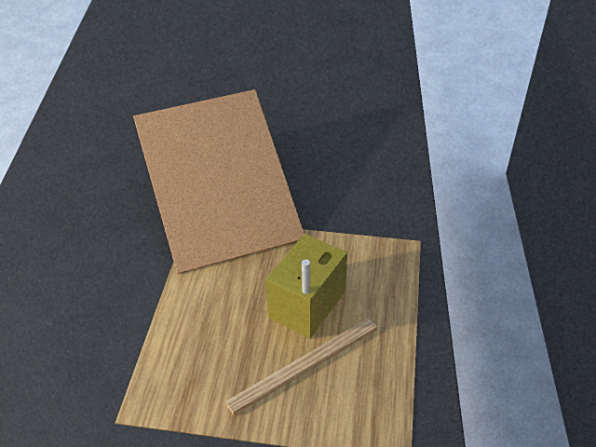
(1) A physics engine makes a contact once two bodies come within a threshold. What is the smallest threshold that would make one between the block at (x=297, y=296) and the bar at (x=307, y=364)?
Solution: Roughly 1.8cm
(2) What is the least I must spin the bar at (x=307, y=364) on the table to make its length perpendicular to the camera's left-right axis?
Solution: Roughly 57 degrees
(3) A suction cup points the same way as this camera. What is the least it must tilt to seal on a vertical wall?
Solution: Roughly 46 degrees
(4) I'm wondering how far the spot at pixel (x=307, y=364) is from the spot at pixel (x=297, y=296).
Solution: Roughly 7.6cm
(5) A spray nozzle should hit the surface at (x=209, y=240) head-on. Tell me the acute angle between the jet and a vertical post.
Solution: Roughly 26 degrees
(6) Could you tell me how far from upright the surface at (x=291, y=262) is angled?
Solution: Roughly 90 degrees
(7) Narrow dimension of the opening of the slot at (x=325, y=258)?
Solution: Roughly 1.1cm
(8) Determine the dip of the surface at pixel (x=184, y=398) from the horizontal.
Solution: Roughly 0 degrees
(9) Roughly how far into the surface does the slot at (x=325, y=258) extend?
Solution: Roughly 0.7cm
